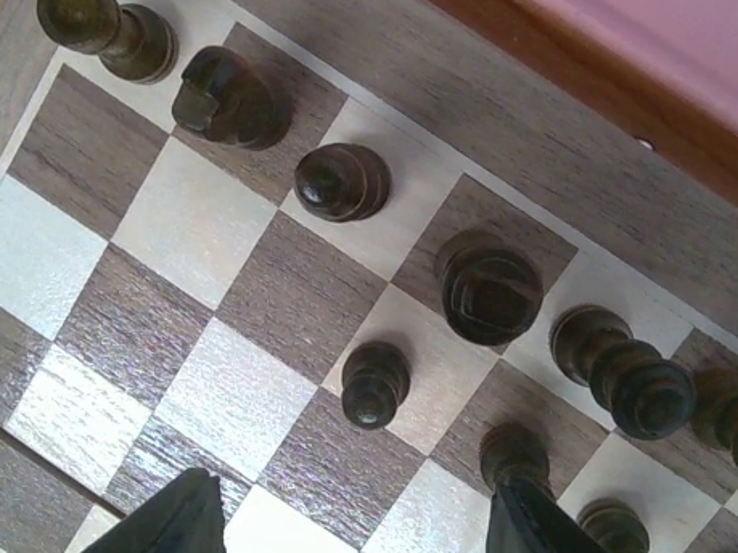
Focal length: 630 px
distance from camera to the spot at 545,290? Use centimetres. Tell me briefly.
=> Relative to the camera, the spot at 545,290 sits at a depth of 14.2 centimetres.
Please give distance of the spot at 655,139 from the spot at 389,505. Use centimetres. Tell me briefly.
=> Measured point to point, the spot at 655,139 and the spot at 389,505 are 11.2 centimetres apart.
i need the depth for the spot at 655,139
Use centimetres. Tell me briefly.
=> The spot at 655,139 has a depth from the camera of 15.9 centimetres.
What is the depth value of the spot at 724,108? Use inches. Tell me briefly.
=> The spot at 724,108 lies at roughly 5.7 inches from the camera.
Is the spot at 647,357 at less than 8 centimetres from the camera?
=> no
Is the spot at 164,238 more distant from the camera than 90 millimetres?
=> yes
